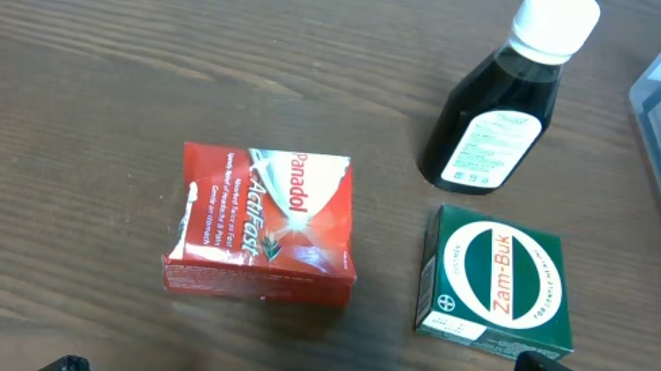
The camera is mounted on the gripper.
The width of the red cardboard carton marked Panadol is 7.6 cm.
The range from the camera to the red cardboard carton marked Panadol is 19.6 cm.
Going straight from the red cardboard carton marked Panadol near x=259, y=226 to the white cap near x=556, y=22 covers 15.0 cm.
